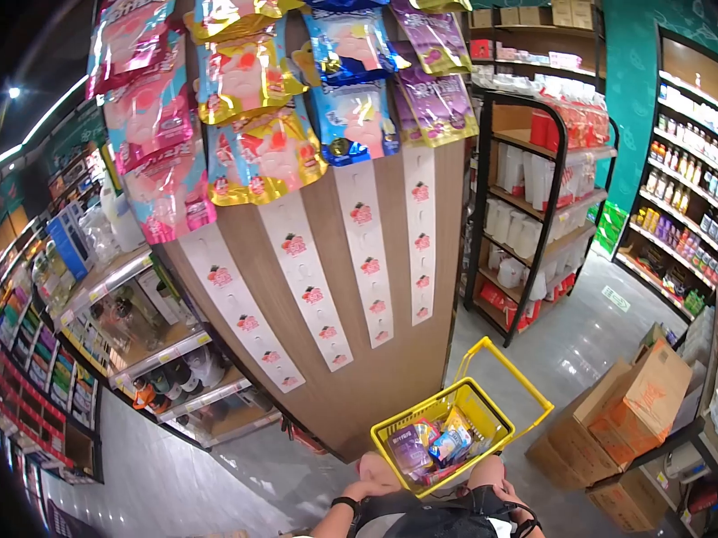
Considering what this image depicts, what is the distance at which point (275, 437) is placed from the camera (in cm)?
125.7

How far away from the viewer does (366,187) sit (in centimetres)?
40.4

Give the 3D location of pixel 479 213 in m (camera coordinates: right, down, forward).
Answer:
(0.607, -0.293, 1.292)

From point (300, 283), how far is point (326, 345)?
0.173 m

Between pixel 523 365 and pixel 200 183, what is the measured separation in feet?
6.505

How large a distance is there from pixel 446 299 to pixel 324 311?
12.53 inches

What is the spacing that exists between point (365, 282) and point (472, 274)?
128.1 centimetres

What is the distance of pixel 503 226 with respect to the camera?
47.72 inches

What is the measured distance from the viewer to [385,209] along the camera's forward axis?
44.7 centimetres

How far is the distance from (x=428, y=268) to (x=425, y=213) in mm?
129

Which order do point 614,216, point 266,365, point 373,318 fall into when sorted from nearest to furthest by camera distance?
point 266,365, point 373,318, point 614,216

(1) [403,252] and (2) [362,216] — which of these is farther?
(1) [403,252]

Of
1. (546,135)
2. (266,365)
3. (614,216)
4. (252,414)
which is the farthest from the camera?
(614,216)

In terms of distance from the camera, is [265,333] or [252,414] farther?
[252,414]

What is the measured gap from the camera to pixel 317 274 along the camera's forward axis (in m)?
0.447

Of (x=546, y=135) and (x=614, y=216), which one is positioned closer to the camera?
(x=546, y=135)

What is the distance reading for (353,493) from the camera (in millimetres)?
448

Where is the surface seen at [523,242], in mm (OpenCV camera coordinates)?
(767, -133, 1132)

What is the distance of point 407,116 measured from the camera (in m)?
0.337

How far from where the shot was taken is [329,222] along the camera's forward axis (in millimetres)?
411

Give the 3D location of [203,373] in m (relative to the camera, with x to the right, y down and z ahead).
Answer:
(-0.686, 0.435, 0.992)

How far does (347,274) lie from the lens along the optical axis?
1.568ft

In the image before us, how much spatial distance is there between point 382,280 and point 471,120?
319 millimetres
